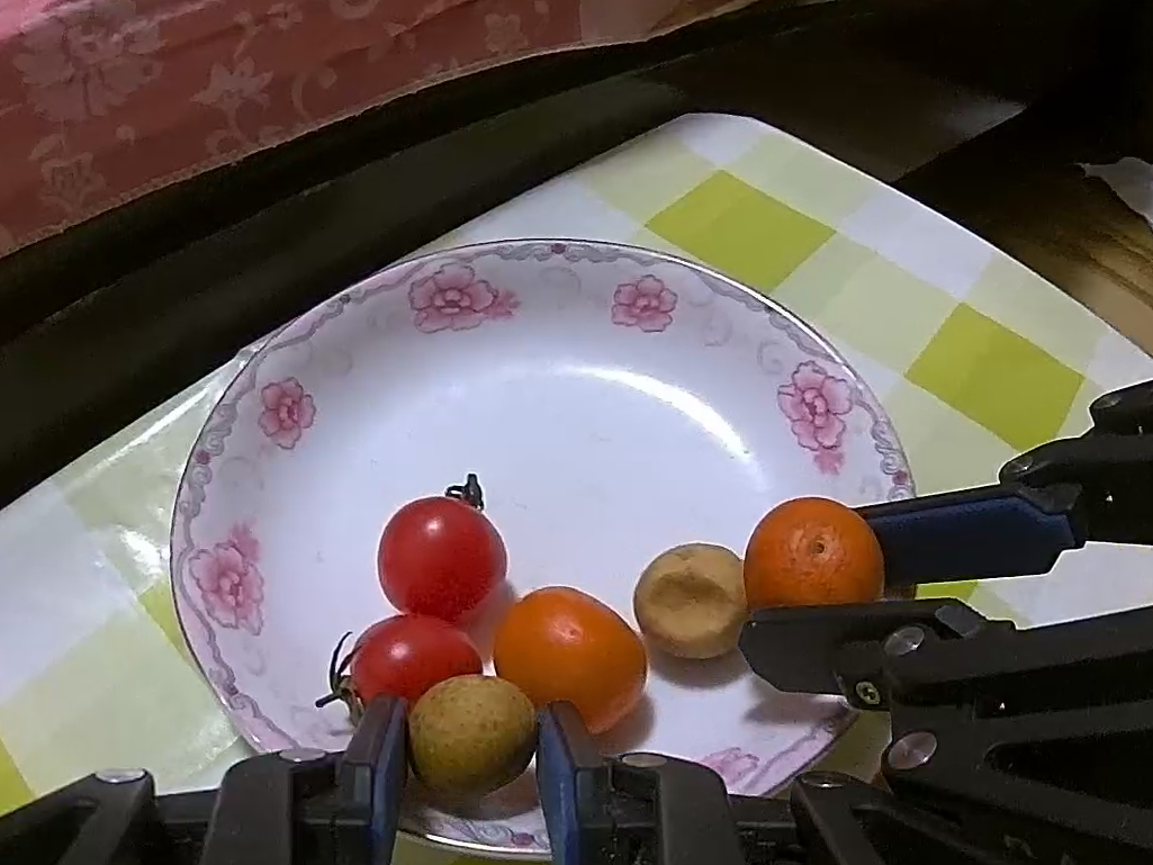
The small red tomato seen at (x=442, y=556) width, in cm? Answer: It's about 2.9 cm across.
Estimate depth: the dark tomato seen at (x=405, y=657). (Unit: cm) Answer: I'd estimate 17.2 cm.
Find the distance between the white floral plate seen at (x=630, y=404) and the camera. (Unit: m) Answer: I'd say 0.241 m.
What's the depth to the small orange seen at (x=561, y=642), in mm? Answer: About 172 mm from the camera.
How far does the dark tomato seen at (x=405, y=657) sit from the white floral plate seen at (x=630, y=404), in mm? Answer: 110 mm
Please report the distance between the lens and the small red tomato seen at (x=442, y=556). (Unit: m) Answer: Maybe 0.188 m.
